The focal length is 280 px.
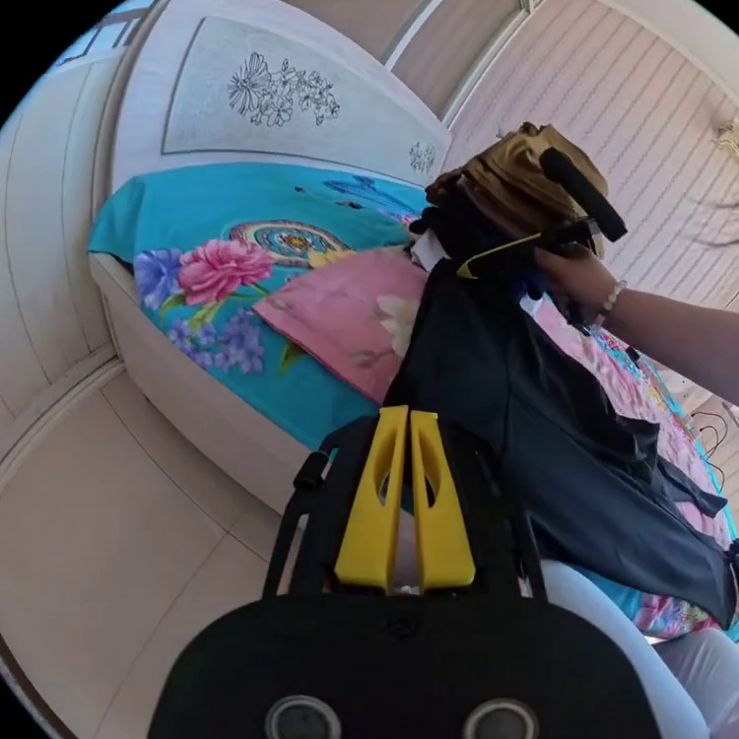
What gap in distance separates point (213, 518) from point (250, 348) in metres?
0.652

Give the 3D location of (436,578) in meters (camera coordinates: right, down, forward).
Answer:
(0.014, 0.049, 0.052)

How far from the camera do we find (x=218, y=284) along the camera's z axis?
0.320 meters

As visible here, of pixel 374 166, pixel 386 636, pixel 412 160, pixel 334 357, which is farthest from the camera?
pixel 412 160

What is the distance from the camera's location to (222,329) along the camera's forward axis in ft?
0.982

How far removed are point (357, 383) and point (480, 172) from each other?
0.371 meters

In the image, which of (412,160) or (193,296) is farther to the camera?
(412,160)

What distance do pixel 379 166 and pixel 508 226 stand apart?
3.798 ft

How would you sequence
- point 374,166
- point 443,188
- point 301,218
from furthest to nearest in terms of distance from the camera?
point 374,166
point 301,218
point 443,188

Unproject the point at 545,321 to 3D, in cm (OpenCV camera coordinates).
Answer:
(47.6, -14.5, 66.3)

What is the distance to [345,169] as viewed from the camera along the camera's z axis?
41.38 inches

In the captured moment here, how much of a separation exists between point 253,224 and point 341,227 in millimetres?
199

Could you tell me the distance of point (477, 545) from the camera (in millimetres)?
58

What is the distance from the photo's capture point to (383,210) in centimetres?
86.4

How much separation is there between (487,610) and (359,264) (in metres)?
0.431

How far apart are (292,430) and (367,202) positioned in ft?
2.800

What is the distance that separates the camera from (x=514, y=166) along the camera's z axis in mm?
344

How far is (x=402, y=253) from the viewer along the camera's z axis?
527 mm

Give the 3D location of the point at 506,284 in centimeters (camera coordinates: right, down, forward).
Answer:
(23.2, -15.5, 43.5)

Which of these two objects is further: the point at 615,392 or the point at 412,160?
the point at 412,160

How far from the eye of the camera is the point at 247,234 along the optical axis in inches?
15.89

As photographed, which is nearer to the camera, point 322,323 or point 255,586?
point 322,323

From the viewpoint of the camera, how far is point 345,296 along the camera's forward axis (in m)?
0.342
